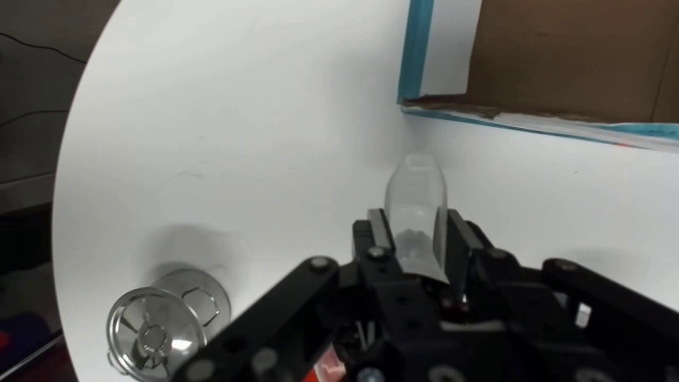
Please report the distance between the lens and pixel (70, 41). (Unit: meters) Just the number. 1.125
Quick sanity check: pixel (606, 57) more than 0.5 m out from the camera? No
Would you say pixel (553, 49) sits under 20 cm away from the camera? No
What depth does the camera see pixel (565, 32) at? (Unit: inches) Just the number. 12.6
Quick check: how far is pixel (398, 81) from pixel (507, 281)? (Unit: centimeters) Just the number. 27.4
